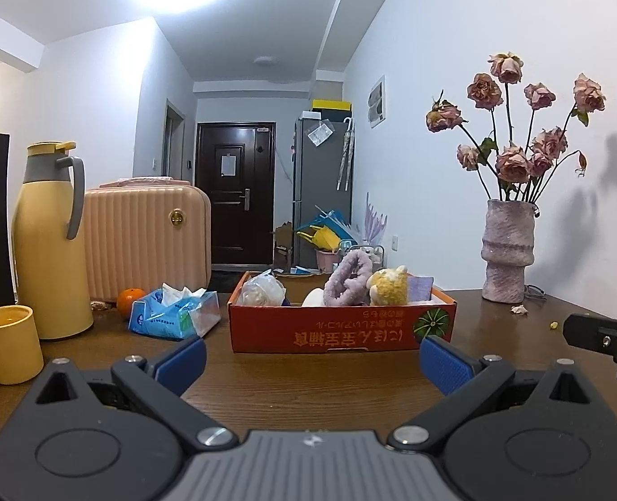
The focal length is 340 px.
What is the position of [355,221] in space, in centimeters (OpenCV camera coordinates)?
(43.3, -26.8, 310.1)

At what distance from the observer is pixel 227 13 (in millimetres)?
2475

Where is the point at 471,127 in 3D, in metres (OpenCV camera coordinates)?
(0.642, -0.492, 1.160)

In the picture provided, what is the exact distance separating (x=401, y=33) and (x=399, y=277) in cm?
201.5

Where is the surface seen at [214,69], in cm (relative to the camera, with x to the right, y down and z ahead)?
(-124.9, -238.1, 385.5)

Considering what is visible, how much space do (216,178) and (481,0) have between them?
14.154 feet

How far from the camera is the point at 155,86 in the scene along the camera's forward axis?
2.813 m

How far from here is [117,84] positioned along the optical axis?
93.81 inches

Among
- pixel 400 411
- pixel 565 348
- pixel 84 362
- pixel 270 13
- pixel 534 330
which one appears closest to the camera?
pixel 400 411

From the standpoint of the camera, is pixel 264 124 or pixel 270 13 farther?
pixel 264 124

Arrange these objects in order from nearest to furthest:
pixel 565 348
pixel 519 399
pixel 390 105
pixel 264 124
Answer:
pixel 519 399 → pixel 565 348 → pixel 390 105 → pixel 264 124

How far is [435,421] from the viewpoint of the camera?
0.063 meters

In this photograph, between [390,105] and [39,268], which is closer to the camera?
[39,268]

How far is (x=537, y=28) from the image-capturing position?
2.187ft

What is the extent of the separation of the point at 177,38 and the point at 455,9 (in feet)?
9.631

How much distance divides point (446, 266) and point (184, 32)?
10.745 feet

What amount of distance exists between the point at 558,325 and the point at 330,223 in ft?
7.754

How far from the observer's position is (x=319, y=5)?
7.712 ft

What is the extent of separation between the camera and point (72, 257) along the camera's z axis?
432mm

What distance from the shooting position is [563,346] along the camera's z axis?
42.6 centimetres

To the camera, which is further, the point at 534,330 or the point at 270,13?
the point at 270,13

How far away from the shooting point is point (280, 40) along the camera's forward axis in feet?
10.122

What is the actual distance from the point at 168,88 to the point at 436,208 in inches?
125.64
